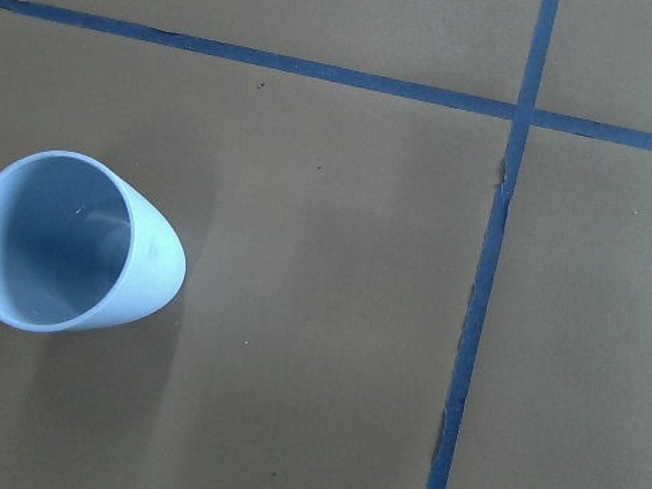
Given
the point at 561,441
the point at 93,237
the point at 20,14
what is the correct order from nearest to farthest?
the point at 561,441 < the point at 93,237 < the point at 20,14

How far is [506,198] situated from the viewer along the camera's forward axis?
0.360 m

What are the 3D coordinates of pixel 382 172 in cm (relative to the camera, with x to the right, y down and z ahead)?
(3.4, -4.3, 36.9)

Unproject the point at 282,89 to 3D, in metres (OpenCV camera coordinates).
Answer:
(-0.027, -0.096, 0.384)

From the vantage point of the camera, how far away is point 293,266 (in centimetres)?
36.6

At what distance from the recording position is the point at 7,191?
11.38 inches

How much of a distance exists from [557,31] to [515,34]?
2.5 cm

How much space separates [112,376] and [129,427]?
31 millimetres

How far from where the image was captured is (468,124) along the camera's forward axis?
1.209 ft

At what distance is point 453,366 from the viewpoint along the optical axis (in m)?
0.348

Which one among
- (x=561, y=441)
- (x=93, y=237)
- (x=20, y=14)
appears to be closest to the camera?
(x=561, y=441)

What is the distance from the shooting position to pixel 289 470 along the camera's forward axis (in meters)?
0.348

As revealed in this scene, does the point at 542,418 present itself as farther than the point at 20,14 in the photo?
No

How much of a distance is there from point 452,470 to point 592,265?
138 mm

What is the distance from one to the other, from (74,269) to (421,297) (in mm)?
198

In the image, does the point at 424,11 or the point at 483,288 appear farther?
the point at 424,11

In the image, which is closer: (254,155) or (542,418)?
(542,418)

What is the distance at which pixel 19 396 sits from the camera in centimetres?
37.0

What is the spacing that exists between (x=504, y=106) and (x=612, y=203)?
3.28 inches

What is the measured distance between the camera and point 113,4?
0.405 m

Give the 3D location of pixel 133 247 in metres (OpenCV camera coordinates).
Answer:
(-0.083, 0.001, 0.271)

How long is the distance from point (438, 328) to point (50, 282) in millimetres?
214

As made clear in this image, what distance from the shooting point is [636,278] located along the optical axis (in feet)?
1.132
